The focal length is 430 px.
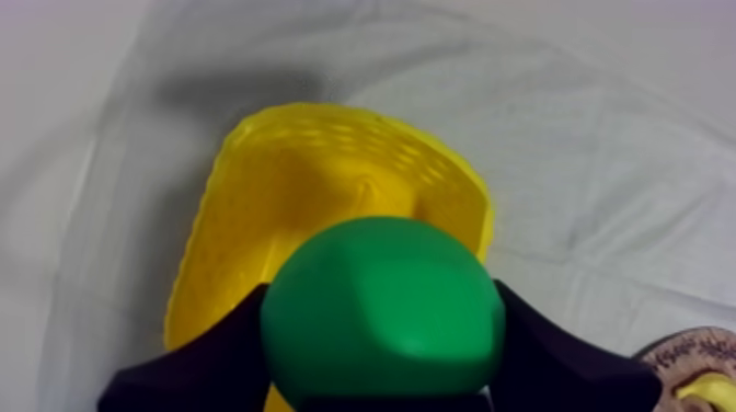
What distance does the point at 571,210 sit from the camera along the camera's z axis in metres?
0.377

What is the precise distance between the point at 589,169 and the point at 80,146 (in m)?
0.542

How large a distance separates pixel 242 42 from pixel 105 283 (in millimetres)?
294

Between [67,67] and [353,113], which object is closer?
[353,113]

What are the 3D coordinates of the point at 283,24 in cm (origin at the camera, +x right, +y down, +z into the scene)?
(-8.8, -19.2, 40.5)

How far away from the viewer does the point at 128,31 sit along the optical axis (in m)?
0.401

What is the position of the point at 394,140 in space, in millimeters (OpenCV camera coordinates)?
(20, -50, 305)

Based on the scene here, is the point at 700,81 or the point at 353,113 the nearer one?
the point at 353,113

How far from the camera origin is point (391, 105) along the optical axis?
392 millimetres

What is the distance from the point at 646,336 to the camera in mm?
359

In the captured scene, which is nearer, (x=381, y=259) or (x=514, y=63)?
(x=381, y=259)

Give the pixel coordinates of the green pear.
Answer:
(383, 302)

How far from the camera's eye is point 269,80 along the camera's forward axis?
0.399 m

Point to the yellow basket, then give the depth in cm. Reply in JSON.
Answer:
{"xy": [317, 186], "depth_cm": 38.3}

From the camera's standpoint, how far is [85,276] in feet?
1.265

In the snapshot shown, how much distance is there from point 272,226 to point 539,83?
296 mm

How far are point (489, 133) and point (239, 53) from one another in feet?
0.867

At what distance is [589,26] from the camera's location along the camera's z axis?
0.393 metres

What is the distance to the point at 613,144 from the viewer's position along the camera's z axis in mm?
381
